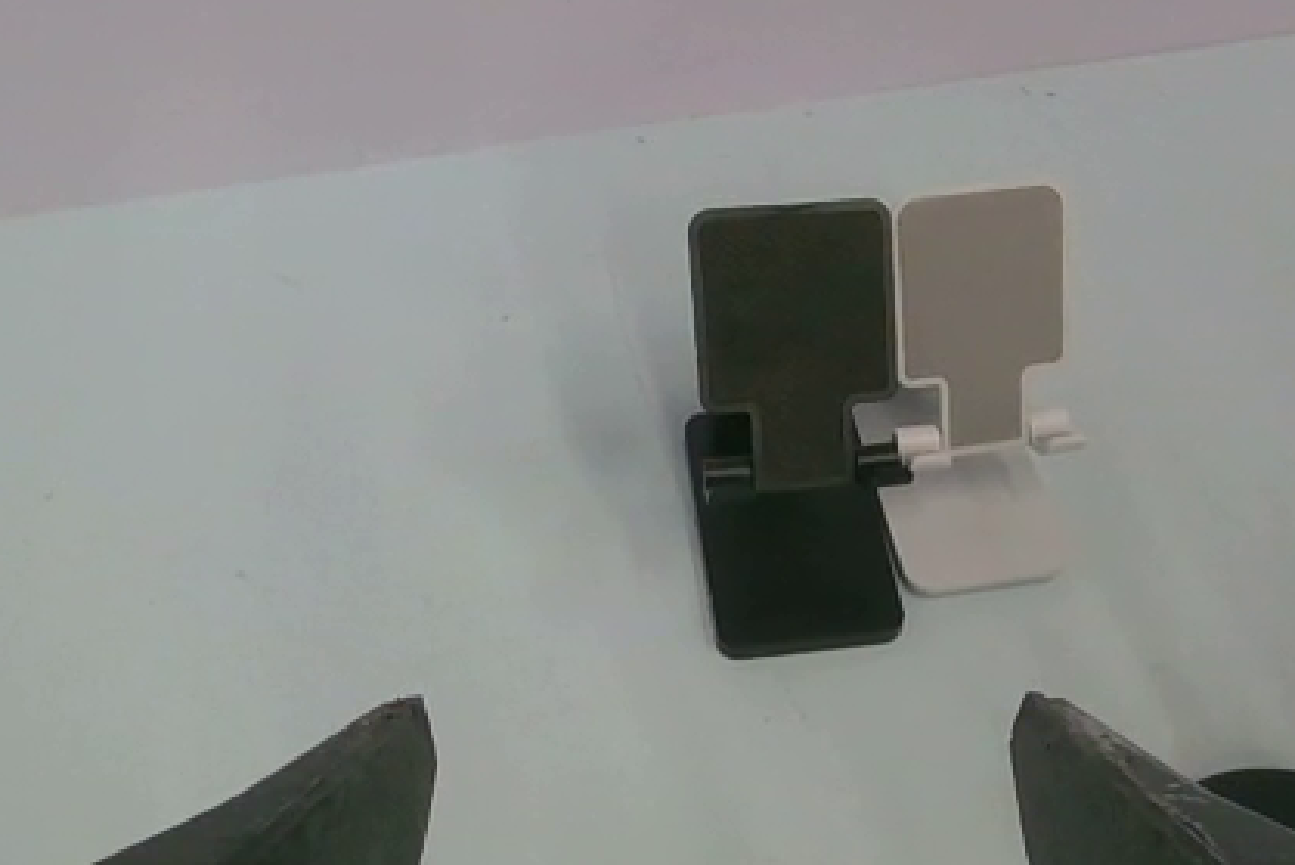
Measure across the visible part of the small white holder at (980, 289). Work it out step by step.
Physical size ≈ 14.5 cm
Edges: (949, 196), (985, 589)
Apparent size = √((985 − 949)² + (589 − 196)²) = 395 px
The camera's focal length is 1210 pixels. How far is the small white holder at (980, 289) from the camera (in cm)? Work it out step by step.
Distance from the camera = focal length × physical size / apparent size = 1210 × 14.5 / 395 = 44.4 cm
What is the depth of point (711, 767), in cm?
41.5
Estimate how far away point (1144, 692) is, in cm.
43.6
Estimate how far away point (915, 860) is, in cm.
39.7
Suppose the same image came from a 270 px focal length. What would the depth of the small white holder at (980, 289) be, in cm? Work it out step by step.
Distance from the camera = focal length × physical size / apparent size = 270 × 14.5 / 395 = 9.9 cm
